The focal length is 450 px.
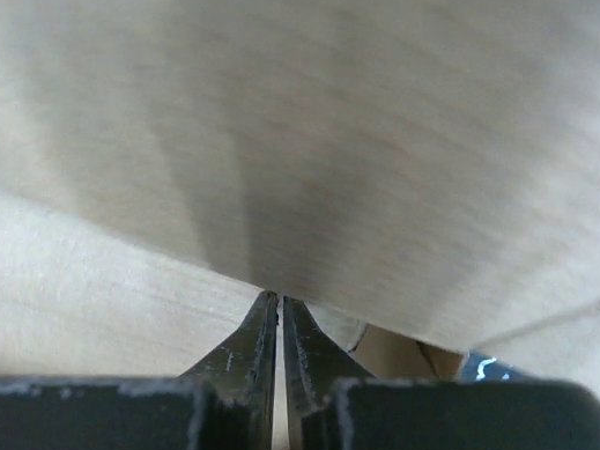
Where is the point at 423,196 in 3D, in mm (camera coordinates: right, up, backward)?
(33, 8, -123)

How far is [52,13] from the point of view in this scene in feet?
0.32

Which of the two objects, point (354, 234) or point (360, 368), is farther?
point (354, 234)

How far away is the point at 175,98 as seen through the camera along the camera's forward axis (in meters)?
0.11

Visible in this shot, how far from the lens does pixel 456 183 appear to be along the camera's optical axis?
12.1 cm

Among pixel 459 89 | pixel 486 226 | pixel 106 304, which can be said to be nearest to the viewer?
pixel 459 89

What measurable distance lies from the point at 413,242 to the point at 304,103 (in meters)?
0.05

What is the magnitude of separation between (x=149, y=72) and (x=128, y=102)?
0.034 ft

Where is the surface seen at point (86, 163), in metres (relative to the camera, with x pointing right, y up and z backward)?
(-0.058, 0.017, -0.122)

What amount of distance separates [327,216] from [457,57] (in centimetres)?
5.1

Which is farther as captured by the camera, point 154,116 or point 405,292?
point 405,292

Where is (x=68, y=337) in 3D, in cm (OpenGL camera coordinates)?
(-8.9, -4.3, -16.8)

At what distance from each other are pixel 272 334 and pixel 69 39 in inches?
3.16

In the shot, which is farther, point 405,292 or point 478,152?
point 405,292

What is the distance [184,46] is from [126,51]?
0.01 meters

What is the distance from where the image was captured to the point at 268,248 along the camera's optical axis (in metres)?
0.14

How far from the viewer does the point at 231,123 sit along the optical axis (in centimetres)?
11.0

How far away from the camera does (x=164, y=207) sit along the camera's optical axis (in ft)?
0.43

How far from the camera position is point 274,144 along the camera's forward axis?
0.11 m

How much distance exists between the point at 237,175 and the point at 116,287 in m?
0.07

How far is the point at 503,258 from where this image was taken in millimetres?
135

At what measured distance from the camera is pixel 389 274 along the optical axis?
0.14m

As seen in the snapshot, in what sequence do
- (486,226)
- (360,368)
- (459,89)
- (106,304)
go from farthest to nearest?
(106,304)
(486,226)
(459,89)
(360,368)
